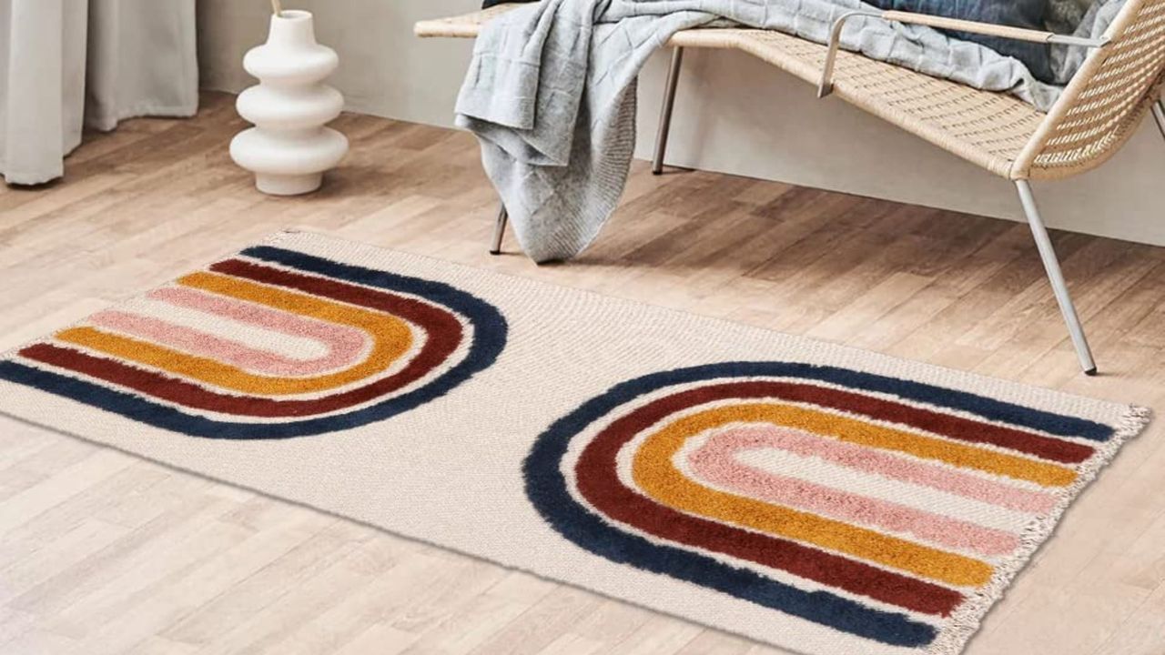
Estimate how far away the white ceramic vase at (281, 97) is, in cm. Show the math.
Endpoints: (308, 11), (281, 195)
Physical size ~ 36.2 cm
Size in pixels = sqrt((308 - 281)**2 + (195 - 11)**2) = 186 px
Focal length ~ 1690 px
Distance = focal length * physical size / size in pixels = 1690 * 36.2 / 186 = 328.9 cm
